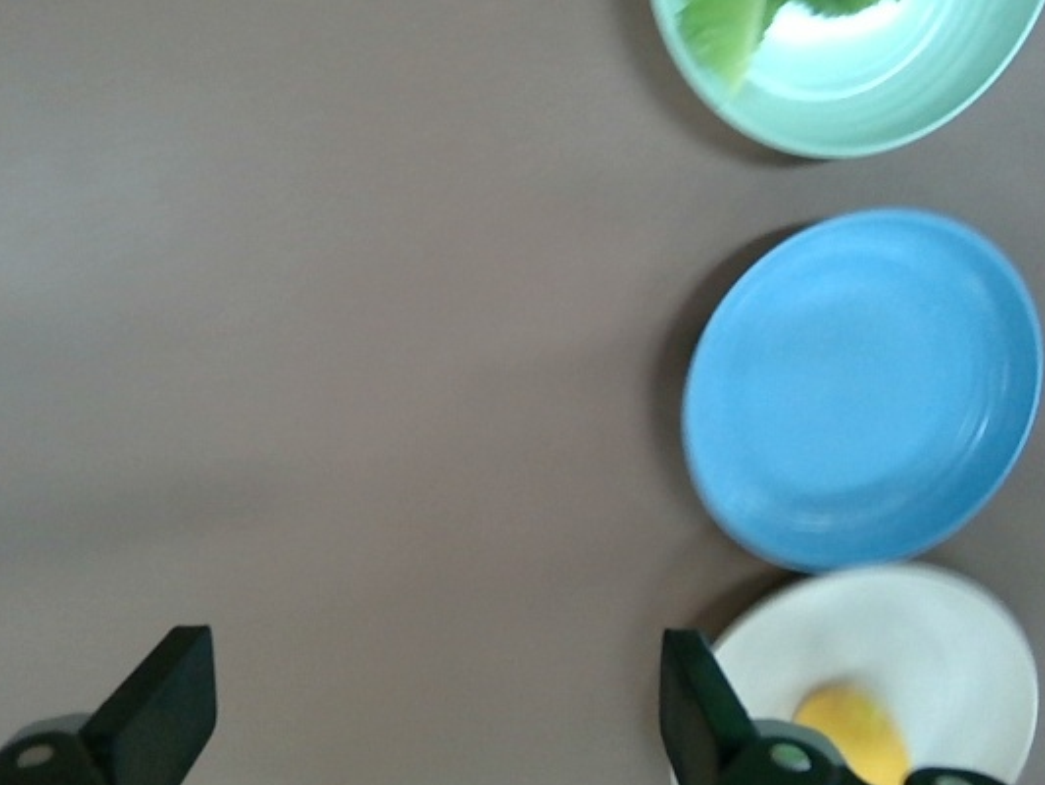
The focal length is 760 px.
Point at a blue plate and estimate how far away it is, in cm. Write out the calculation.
Pixel: (859, 403)
Edge pixels: (685, 412), (1041, 363)
Size in pixels = sqrt((1041 - 685)^2 + (412 - 363)^2) = 359 px
Actual size: about 19.8 cm
Depth = focal length * actual size / size in pixels = 760 * 19.8 / 359 = 41.9 cm
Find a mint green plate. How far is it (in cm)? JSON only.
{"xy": [859, 85], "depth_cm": 37.7}
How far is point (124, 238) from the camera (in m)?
0.38
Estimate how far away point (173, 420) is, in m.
0.41
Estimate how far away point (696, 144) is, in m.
0.39
